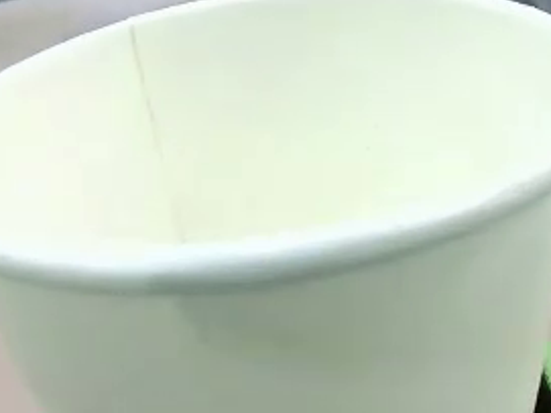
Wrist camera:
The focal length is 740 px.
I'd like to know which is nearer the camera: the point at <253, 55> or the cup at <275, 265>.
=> The cup at <275, 265> is nearer.
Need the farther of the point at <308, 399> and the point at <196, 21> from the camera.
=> Farther: the point at <196, 21>
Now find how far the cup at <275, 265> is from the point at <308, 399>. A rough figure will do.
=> Estimated: 18mm.
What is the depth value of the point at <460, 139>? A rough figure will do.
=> It's about 123mm away.
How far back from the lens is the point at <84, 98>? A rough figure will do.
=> Looks like 125mm.
